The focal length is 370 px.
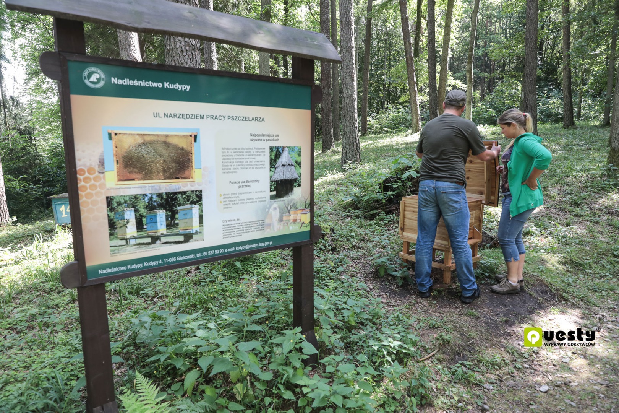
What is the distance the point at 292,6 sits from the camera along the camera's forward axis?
58.2ft

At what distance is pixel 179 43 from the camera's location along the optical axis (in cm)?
601

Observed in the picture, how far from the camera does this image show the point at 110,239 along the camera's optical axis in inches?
84.4

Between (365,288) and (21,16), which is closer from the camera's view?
(365,288)

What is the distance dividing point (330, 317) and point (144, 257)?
1692mm

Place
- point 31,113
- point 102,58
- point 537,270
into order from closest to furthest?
point 102,58 < point 537,270 < point 31,113

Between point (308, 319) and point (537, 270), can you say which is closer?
point (308, 319)

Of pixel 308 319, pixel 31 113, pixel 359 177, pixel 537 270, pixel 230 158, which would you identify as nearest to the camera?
pixel 230 158

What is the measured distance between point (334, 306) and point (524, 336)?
1.89 m

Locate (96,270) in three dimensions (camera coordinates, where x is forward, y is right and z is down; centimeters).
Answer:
(212, -123, 37)

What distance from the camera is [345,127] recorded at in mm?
11734

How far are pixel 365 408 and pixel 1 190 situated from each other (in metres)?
11.5

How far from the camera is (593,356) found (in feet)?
11.1

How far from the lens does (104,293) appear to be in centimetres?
221

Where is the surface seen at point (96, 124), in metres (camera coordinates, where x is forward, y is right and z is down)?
(2.04, -1.18, -0.45)

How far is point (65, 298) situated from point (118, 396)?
258 cm

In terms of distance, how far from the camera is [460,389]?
295 cm

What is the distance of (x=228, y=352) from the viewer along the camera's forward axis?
2678 mm

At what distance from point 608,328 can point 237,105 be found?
429 cm

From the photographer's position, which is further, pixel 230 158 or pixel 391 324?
pixel 391 324

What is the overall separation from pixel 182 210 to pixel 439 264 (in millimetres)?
3281

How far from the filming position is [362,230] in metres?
6.32

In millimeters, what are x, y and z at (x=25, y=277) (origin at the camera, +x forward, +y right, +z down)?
(4973, -3844, 954)
